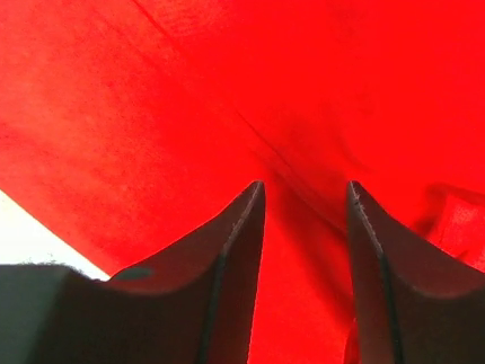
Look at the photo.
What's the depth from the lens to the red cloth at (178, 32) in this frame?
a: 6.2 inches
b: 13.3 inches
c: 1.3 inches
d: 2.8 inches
a

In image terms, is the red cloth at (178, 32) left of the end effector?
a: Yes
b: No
a

